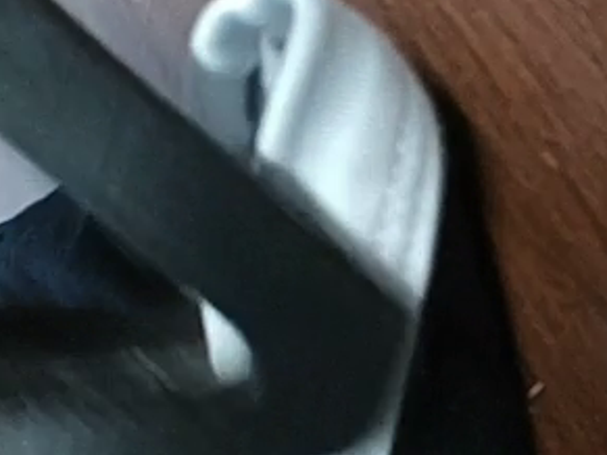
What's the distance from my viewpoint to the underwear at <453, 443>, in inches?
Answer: 2.9
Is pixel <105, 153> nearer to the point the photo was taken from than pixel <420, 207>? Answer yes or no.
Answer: Yes
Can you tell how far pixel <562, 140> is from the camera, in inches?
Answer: 2.7
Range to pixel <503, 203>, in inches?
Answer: 3.0
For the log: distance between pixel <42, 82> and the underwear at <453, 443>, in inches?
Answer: 2.2
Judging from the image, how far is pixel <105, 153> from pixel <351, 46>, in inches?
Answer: 1.3
